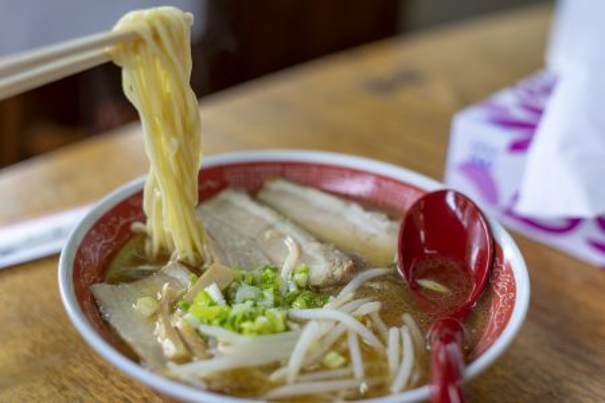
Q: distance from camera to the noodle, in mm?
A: Somewhere near 477 mm.
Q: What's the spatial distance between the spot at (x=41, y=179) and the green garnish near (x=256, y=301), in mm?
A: Looks like 206 mm.
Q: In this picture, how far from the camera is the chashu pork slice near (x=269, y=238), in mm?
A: It's 501 mm away.
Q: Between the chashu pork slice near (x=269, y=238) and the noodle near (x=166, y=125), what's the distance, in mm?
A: I'd say 73 mm.
